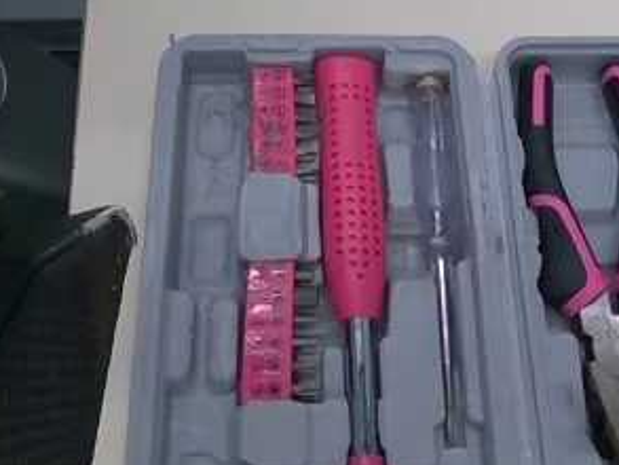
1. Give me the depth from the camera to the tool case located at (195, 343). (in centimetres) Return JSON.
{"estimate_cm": 28.5}
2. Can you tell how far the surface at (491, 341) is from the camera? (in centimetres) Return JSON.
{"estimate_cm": 27.4}
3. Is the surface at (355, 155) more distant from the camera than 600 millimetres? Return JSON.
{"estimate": false}
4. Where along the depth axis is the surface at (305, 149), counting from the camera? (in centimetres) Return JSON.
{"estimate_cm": 30.8}
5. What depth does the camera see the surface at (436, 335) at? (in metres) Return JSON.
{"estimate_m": 0.279}
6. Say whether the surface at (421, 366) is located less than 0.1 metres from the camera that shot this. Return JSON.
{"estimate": false}
